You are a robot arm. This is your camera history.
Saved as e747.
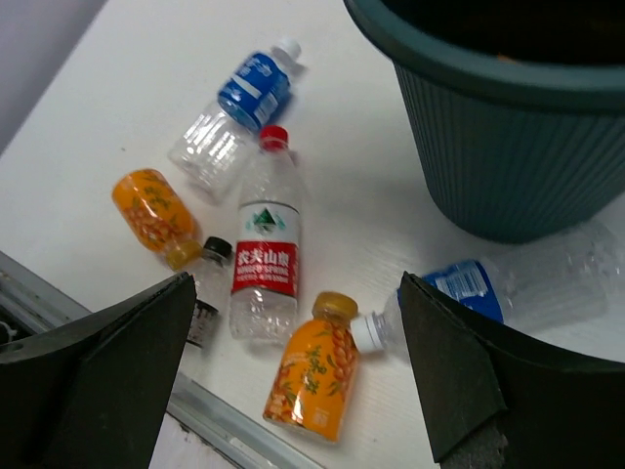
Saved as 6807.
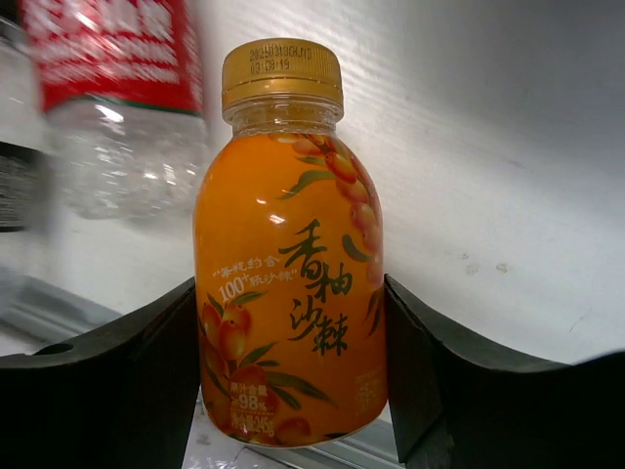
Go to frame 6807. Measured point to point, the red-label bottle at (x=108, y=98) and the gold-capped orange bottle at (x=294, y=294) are 4 inches apart.
